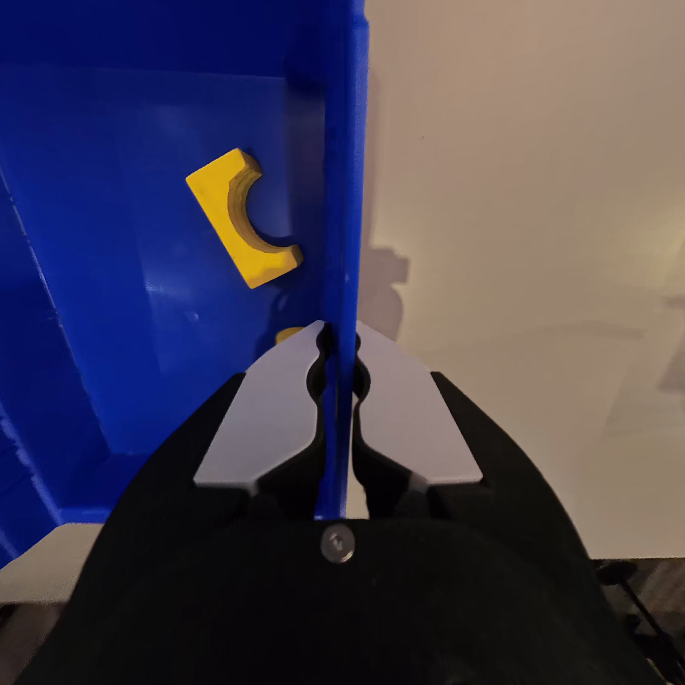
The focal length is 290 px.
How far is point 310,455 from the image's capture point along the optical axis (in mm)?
71

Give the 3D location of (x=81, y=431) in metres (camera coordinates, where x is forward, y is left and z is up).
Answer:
(0.218, 0.198, -0.067)

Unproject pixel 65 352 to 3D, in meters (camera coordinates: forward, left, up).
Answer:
(0.204, 0.197, -0.007)

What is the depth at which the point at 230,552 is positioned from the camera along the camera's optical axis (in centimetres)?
4.9

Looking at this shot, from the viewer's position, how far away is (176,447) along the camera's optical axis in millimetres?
72

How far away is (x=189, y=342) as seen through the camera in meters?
0.206

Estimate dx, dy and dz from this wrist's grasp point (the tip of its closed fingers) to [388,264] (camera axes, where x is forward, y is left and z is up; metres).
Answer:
(0.042, -0.031, 0.044)

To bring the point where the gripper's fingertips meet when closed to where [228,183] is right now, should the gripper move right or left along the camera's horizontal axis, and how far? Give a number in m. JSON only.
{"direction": "left", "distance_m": 0.054}

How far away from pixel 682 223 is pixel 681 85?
7.5 cm

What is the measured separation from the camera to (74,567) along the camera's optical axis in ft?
1.044

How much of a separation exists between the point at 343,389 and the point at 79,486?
24.2 centimetres

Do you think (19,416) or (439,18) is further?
(19,416)

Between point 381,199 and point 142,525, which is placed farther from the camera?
point 381,199

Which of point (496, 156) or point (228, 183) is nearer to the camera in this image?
point (228, 183)

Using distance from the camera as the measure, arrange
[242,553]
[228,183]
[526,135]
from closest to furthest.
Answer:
[242,553] → [228,183] → [526,135]

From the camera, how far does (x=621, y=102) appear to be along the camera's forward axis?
15.3 centimetres

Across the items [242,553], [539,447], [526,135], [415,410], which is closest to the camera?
[242,553]

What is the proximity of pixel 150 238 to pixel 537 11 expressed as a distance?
236mm

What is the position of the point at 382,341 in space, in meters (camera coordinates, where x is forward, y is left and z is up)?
(0.113, -0.016, 0.000)

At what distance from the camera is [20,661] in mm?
357

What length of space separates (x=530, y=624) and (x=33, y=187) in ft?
0.893

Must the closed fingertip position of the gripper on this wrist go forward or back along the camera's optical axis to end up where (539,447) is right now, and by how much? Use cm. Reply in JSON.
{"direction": "forward", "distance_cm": 10.8}

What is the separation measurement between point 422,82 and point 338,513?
231 mm

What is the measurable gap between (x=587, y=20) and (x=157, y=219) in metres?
0.247

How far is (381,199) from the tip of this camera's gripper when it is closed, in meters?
0.087

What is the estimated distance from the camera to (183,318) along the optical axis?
19.8cm

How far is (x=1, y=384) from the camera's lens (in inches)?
6.64
